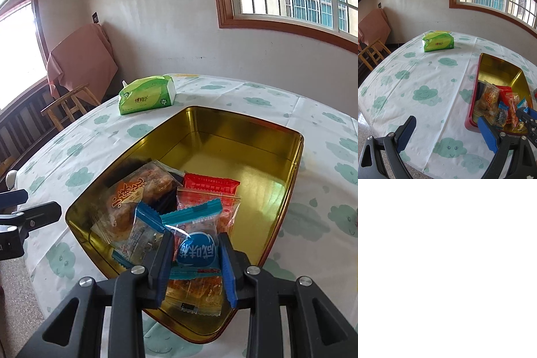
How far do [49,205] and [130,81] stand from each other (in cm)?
222.7

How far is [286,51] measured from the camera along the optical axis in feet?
2.267

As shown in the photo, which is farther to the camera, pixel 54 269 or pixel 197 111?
pixel 197 111

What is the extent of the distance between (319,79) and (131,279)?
119.3 centimetres

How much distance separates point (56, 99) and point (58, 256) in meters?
2.504

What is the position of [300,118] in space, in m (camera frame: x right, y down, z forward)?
(0.245, -0.129, 0.283)

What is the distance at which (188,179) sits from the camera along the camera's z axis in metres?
0.192

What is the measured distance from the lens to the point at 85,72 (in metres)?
1.611

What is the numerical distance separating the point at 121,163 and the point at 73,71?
2167mm

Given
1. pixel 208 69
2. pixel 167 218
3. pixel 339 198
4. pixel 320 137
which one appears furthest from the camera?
pixel 208 69

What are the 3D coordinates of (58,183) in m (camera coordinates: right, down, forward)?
(-0.230, 0.004, 0.280)

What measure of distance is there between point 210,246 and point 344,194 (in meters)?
0.207

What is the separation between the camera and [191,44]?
110.4 centimetres

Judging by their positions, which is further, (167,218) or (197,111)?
(197,111)

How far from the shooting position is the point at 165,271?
0.259 ft

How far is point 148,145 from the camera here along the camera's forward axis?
0.225 meters

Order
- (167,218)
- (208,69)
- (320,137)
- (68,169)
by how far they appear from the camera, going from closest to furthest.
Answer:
1. (167,218)
2. (320,137)
3. (68,169)
4. (208,69)

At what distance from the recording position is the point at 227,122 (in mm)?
238

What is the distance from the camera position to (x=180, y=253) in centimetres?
9.9

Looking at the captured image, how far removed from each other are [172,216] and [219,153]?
0.512 feet

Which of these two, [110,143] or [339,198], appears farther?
[110,143]

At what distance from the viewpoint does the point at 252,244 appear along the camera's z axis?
0.490 feet

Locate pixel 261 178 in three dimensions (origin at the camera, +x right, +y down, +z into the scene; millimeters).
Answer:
(102, -2, 203)
